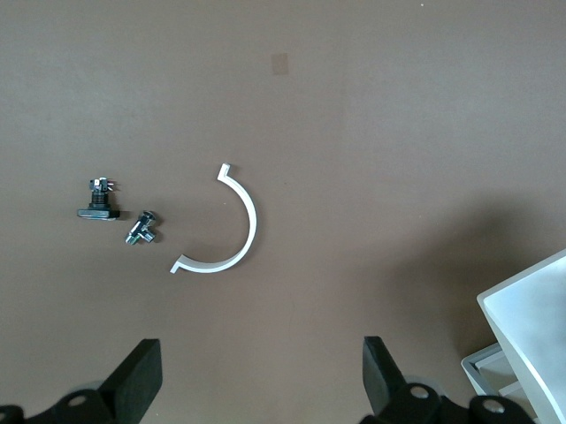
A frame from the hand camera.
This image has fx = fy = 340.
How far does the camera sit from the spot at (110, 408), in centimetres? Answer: The estimated depth of the spot at (110, 408) from the camera is 10.9 centimetres.
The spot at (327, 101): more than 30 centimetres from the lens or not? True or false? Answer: true
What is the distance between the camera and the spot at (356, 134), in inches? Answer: The spot at (356, 134) appears at a camera distance of 20.1 inches.
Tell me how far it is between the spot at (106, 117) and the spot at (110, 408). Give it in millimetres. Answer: From the spot at (106, 117) to the spot at (110, 408) it is 506 millimetres.
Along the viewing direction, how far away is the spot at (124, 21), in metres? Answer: From where the picture was taken, the spot at (124, 21) is about 0.488 metres away.
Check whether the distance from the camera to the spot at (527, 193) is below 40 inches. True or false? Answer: true
